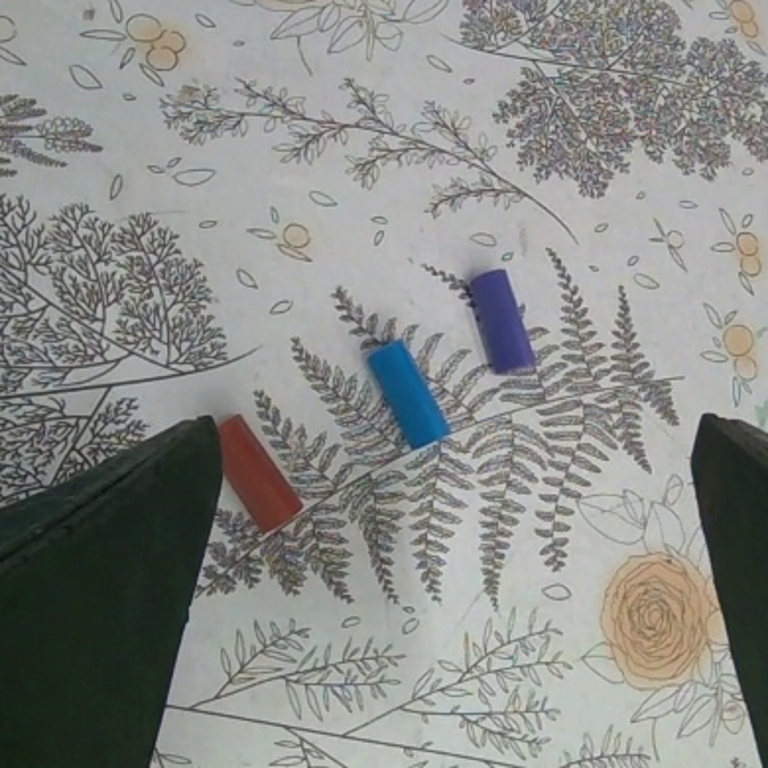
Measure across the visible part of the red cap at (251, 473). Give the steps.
True size: about 3.1 cm
Endpoints: (219, 426), (286, 523)
Size in pixels = sqrt((286 - 219)^2 + (523 - 426)^2) = 118 px
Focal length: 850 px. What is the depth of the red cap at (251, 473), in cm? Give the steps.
Depth = focal length * true size / size in pixels = 850 * 3.1 / 118 = 22.3 cm
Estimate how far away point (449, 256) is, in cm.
26.0
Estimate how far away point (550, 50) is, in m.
0.290
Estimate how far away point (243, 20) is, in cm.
25.0
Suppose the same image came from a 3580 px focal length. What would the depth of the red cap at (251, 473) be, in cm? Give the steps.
Depth = focal length * true size / size in pixels = 3580 * 3.1 / 118 = 94.1 cm
